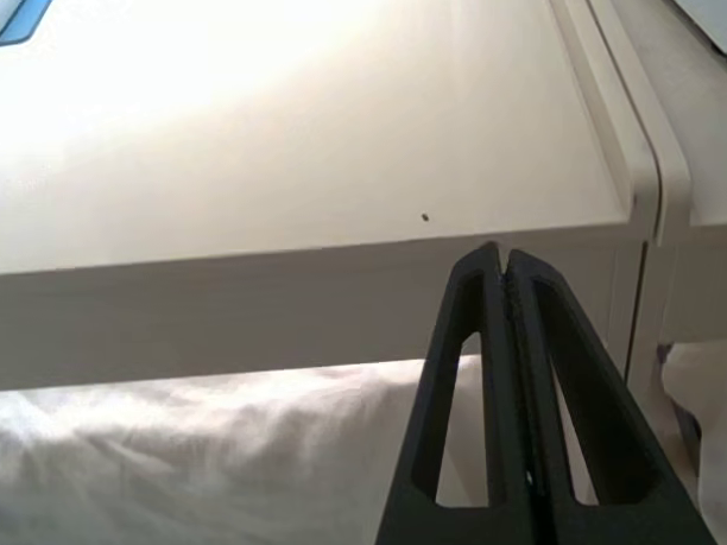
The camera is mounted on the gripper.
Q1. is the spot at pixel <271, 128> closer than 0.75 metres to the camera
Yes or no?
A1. Yes.

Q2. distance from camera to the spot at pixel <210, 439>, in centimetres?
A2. 73.4 centimetres.

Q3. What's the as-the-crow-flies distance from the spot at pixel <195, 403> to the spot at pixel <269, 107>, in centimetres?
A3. 34.0 centimetres.

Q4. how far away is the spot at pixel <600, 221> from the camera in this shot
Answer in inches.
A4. 15.6 inches.

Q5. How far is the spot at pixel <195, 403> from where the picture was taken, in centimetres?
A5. 75.5 centimetres.

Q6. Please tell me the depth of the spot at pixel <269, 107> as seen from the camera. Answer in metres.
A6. 0.529 metres.

